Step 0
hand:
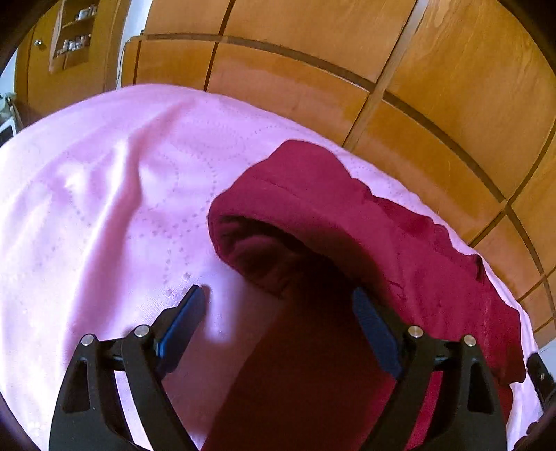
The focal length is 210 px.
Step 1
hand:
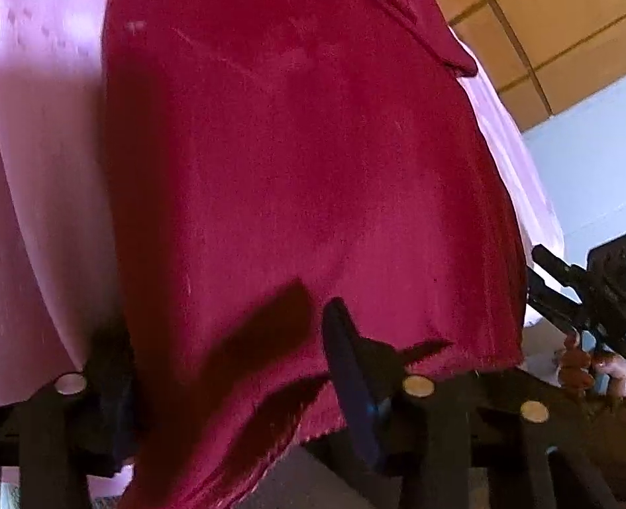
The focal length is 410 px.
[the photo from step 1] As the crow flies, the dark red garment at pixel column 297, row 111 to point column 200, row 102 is 43 mm.
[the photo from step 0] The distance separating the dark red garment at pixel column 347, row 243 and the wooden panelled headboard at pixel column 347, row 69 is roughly 358 mm.
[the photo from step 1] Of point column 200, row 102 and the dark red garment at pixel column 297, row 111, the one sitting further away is the dark red garment at pixel column 297, row 111.
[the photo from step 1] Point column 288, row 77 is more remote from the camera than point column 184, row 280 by 46 mm.
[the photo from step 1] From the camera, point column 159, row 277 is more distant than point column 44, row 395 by 29 mm.
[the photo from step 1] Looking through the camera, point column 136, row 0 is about 104 mm away.
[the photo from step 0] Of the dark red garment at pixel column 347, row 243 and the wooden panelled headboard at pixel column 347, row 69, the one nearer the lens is the dark red garment.
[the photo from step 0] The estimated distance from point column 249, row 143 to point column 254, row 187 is 151 mm.
